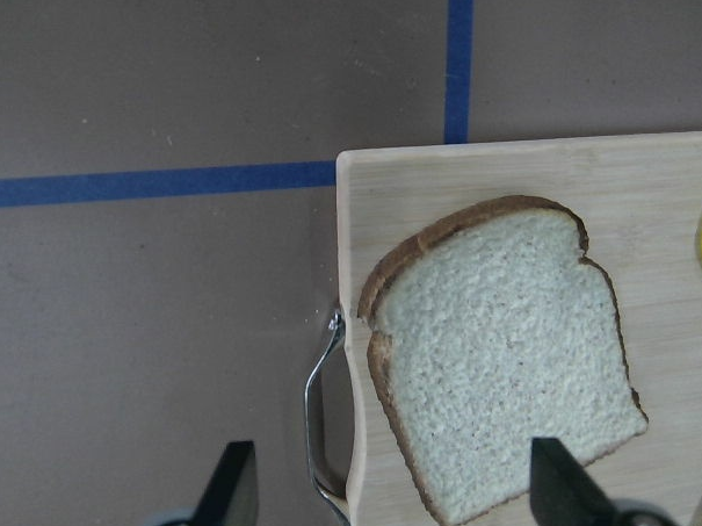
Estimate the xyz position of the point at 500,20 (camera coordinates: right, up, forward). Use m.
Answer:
(0.056, 0.091, 0.202)

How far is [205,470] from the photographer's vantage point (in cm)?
24.0

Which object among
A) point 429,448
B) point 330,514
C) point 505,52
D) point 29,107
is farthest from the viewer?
point 330,514

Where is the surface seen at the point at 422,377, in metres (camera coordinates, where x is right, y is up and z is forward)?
(0.029, -0.046, 0.217)

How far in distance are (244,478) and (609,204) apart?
177 millimetres

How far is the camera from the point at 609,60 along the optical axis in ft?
0.707

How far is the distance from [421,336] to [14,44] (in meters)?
0.174

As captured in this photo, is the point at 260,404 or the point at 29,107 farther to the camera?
the point at 260,404

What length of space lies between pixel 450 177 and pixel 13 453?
0.209 m

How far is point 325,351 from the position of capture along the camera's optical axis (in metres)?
0.230

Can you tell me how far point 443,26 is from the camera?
0.653 feet

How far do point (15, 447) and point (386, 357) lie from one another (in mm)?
157

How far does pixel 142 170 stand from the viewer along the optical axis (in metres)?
0.195

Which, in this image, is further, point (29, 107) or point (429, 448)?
point (429, 448)

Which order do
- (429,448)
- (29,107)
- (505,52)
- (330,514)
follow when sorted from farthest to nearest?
(330,514)
(429,448)
(505,52)
(29,107)

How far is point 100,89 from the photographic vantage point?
184mm

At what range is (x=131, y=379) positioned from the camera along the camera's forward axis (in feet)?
0.720

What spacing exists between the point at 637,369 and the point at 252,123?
0.673 ft

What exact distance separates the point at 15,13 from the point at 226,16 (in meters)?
0.067

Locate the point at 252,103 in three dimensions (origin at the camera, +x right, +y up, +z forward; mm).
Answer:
(-36, 57, 195)

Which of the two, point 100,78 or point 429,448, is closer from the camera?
point 100,78

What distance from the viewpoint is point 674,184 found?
0.223 m

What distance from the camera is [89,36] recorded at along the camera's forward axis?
17.8cm
